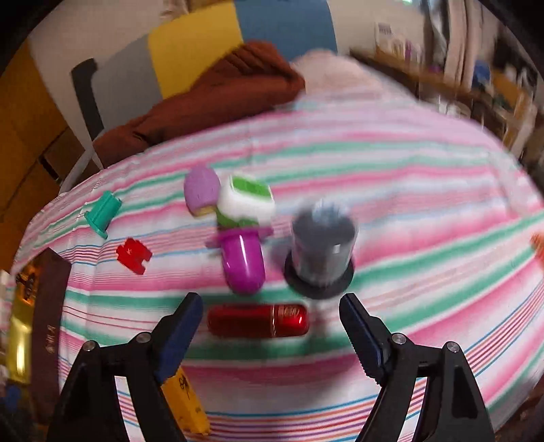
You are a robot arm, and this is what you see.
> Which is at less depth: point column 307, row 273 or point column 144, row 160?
Depth-wise, of point column 307, row 273 and point column 144, row 160, the nearer is point column 307, row 273.
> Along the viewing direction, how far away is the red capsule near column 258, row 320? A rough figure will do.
Measured from the camera, the red capsule near column 258, row 320 is 13cm away.
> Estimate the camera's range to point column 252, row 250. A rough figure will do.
The scene depth at point column 252, row 250 is 16cm.
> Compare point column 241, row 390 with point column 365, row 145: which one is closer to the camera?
When point column 241, row 390 and point column 365, row 145 are compared by distance to the camera, the closer is point column 241, row 390.
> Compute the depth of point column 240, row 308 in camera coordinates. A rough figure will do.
In camera coordinates, point column 240, row 308 has a depth of 14cm.
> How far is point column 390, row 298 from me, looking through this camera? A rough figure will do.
Point column 390, row 298 has a depth from the camera of 14cm.
